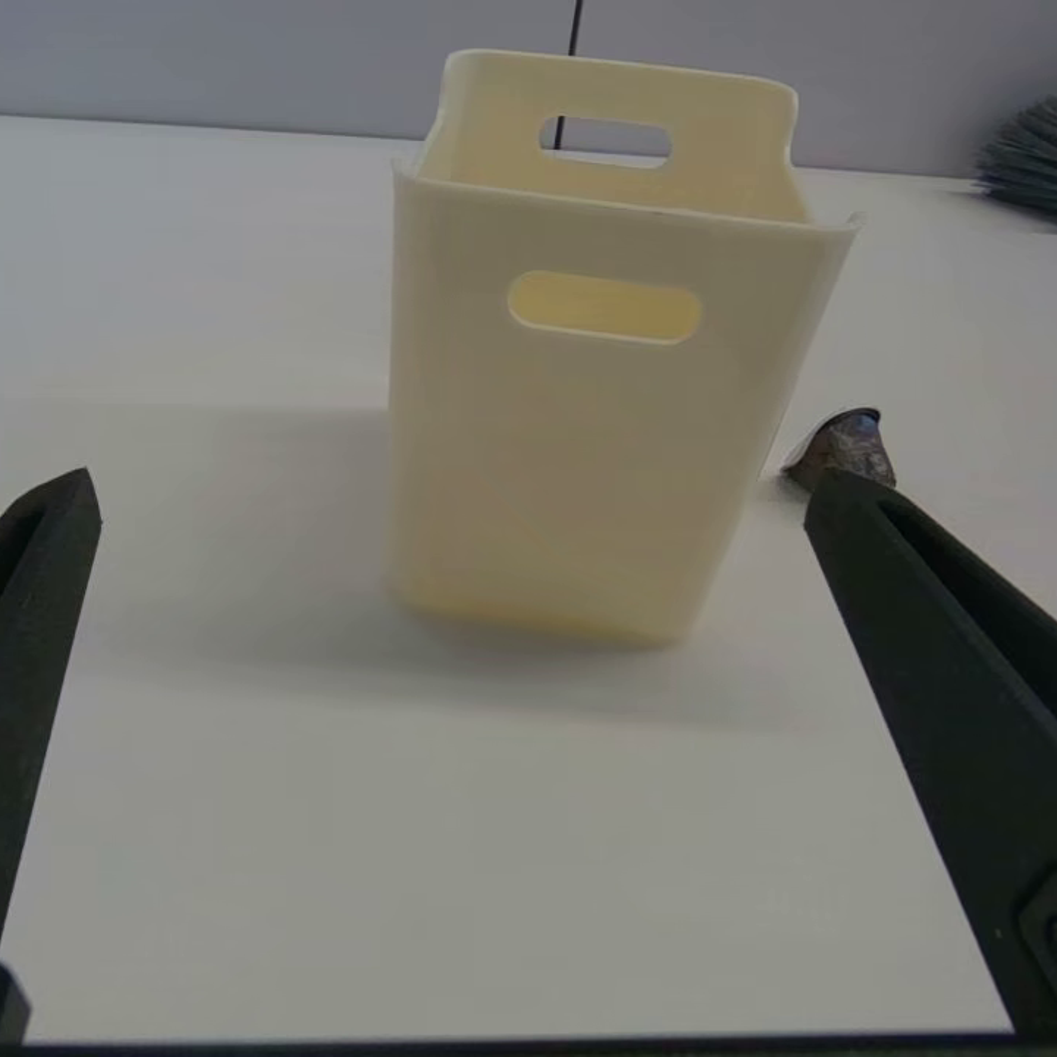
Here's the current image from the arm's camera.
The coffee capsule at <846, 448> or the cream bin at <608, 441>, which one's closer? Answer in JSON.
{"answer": "cream bin"}
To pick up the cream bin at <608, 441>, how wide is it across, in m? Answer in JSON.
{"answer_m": 0.092}
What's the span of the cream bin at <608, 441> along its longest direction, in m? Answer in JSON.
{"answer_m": 0.162}
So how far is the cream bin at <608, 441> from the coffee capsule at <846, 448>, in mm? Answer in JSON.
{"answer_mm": 126}
